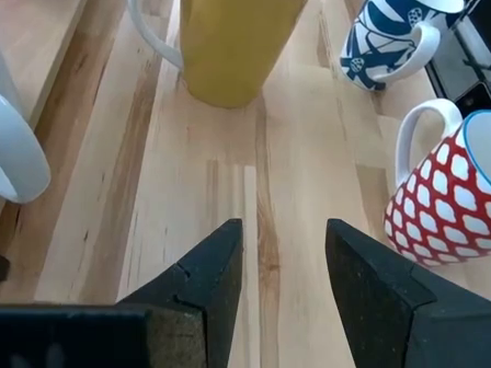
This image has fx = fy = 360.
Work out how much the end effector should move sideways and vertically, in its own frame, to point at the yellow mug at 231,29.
Left by 2.8cm and up by 6.6cm

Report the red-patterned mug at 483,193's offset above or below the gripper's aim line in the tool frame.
Down by 2.3cm

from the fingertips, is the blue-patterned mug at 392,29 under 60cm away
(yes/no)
Yes

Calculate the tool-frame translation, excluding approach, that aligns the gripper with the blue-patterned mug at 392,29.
Right by 11.2cm and up by 7.0cm

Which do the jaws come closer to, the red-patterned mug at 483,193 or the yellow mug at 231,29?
The red-patterned mug

